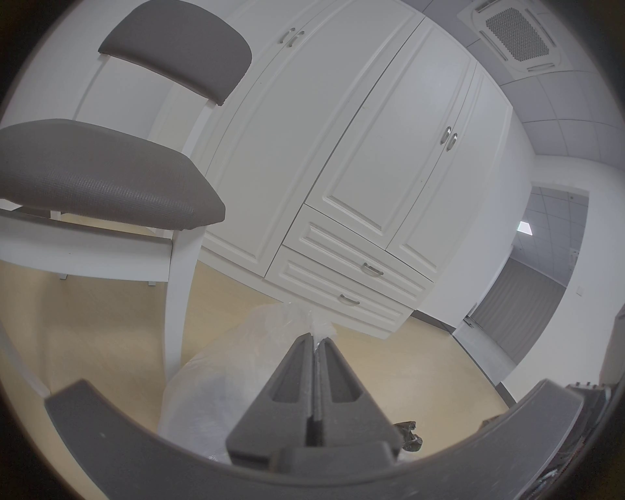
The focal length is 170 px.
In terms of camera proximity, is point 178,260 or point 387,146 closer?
point 178,260

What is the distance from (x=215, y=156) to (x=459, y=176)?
41.79 inches

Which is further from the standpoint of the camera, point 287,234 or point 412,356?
point 412,356

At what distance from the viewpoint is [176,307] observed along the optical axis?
0.151 meters

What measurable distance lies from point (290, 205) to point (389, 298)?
635mm

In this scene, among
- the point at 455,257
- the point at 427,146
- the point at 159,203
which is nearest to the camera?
the point at 159,203

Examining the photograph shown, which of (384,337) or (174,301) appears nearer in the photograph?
(174,301)

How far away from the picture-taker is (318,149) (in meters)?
0.556

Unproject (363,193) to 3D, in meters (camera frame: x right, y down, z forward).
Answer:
(0.198, -0.220, 0.617)

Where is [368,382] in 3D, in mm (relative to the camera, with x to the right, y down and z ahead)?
(225, 528, 550)

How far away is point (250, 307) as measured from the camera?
636 mm

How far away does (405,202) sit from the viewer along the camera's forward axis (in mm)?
632

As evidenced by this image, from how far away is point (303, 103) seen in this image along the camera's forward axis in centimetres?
49.2

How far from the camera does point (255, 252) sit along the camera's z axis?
67.8cm

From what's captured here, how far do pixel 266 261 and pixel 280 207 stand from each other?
23.4 centimetres

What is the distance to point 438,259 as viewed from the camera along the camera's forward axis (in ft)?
2.388

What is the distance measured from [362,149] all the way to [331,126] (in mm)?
142

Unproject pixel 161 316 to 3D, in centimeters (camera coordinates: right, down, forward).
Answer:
(-18.1, 7.9, 15.3)

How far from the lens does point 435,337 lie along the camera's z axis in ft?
4.415

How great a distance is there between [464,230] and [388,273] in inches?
19.04

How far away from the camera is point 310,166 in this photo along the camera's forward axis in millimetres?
575

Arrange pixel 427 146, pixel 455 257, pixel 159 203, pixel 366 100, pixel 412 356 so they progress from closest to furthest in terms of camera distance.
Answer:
pixel 159 203 < pixel 366 100 < pixel 427 146 < pixel 412 356 < pixel 455 257

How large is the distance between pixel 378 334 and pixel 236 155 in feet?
3.650
